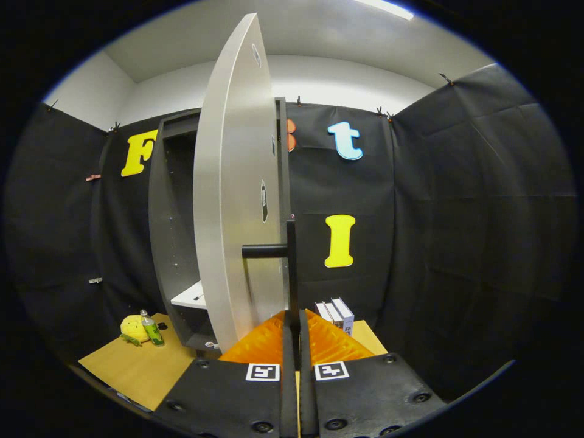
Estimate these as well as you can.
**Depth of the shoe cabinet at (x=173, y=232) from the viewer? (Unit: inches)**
20.7 inches

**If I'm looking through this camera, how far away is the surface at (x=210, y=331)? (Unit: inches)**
22.6 inches

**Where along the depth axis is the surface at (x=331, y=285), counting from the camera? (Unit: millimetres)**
1007 millimetres

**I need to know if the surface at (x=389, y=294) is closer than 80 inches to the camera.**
Yes

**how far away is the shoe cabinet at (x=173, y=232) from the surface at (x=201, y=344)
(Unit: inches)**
17.3 inches

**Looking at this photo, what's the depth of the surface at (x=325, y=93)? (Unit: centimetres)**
107.1 centimetres

